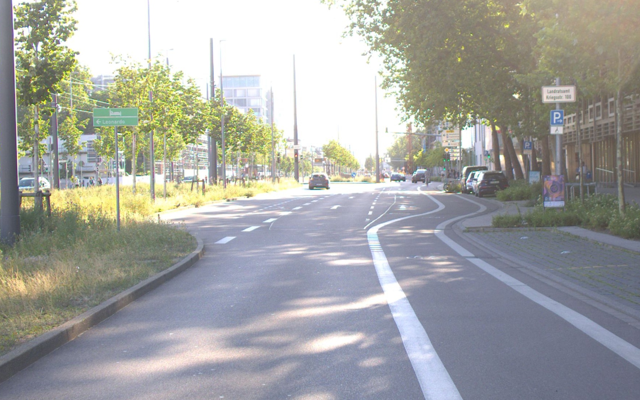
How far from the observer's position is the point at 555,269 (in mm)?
19816

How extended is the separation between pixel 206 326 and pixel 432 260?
1056 centimetres

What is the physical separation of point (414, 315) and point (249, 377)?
4224 millimetres

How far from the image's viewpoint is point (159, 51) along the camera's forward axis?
158 ft

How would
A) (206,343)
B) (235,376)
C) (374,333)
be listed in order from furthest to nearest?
(374,333) > (206,343) > (235,376)

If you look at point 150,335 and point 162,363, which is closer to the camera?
point 162,363

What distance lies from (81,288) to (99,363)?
15.8ft

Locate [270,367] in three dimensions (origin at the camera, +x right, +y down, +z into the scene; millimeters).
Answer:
(-400, 1343, 10090)

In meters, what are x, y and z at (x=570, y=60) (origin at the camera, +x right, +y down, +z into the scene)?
(5.84, -3.24, 29.14)

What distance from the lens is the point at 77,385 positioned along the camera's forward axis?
9.12m

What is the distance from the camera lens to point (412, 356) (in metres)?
10.7

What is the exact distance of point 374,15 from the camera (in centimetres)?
5248

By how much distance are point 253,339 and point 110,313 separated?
2.15 meters

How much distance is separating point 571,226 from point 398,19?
22.1m

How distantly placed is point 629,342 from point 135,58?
35.0 meters

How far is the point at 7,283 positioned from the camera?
49.8ft

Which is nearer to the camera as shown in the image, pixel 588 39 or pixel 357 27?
pixel 588 39

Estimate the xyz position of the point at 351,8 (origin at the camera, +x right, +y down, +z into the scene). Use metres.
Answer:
(1.32, -7.96, 52.32)

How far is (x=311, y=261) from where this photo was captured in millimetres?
22109

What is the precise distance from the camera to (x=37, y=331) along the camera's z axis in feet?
37.5

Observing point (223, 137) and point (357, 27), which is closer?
point (357, 27)

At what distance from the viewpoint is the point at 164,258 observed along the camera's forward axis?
21.6 m

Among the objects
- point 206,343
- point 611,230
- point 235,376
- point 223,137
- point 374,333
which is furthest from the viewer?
point 223,137
